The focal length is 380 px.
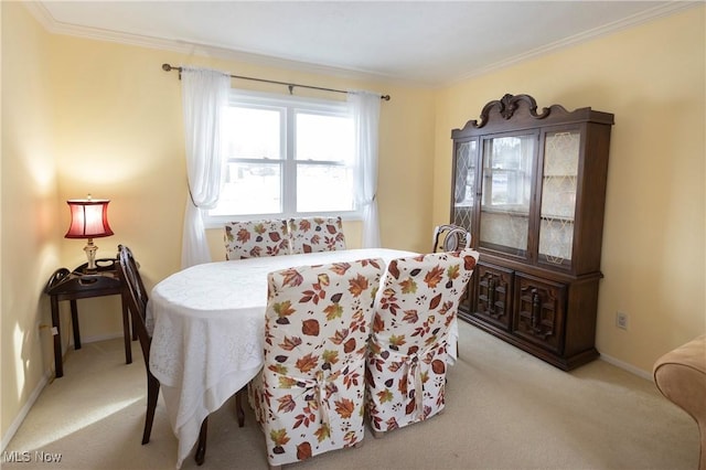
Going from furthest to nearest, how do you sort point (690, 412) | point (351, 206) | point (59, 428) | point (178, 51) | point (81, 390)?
point (351, 206) → point (178, 51) → point (81, 390) → point (59, 428) → point (690, 412)

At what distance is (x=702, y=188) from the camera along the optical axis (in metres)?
2.35

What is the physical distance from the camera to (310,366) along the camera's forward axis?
5.61ft

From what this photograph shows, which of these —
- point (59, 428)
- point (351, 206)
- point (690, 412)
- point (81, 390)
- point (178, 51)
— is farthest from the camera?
point (351, 206)

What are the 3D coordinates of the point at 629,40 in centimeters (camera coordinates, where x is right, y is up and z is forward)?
(193, 136, 266)

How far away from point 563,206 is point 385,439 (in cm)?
207

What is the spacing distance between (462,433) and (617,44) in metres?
2.84

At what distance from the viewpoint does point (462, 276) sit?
6.22ft

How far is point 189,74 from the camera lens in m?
3.14

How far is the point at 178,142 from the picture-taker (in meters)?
3.24

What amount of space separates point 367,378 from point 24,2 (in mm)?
3047

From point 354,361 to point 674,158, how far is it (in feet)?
7.96

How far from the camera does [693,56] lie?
236cm

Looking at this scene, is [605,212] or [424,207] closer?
[605,212]

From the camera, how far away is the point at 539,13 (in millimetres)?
2557

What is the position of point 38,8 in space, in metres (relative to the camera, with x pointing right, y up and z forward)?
(-2.06, 1.48, 2.49)

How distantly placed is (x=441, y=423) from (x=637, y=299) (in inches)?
68.1

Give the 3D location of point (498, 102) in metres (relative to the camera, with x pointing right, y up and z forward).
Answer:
(1.22, 1.12, 3.22)

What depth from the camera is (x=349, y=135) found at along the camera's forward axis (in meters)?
3.94

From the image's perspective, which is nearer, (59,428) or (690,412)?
(690,412)

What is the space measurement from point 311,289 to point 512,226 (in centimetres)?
237

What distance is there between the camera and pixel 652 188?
2580mm

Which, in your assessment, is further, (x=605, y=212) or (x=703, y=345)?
(x=605, y=212)
